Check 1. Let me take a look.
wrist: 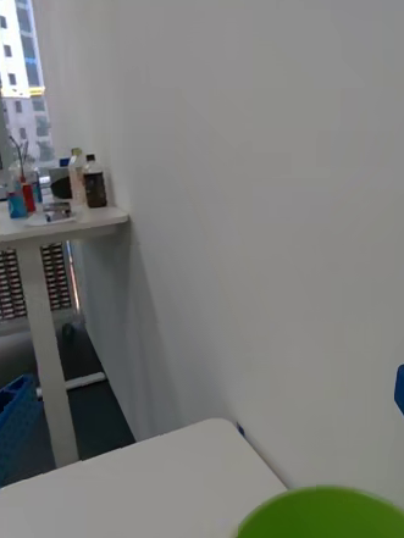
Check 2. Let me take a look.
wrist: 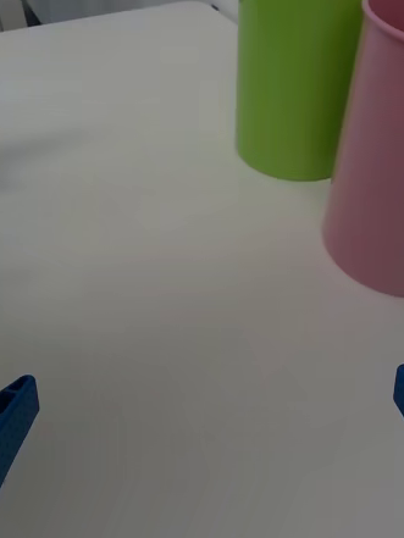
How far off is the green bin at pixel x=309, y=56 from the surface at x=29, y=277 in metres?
0.33 m.
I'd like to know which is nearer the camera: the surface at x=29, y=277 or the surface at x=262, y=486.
The surface at x=262, y=486.
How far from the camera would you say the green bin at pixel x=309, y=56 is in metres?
0.43 m.
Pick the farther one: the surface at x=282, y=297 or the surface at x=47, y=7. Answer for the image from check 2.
The surface at x=47, y=7.
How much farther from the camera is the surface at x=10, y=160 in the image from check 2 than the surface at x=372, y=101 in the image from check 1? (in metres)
0.13 m.
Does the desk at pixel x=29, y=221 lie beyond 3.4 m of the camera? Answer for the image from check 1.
Nope.
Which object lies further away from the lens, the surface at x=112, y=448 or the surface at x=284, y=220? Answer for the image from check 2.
The surface at x=284, y=220.
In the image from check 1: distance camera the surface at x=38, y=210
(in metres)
1.59 m.
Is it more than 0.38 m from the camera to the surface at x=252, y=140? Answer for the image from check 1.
Yep.
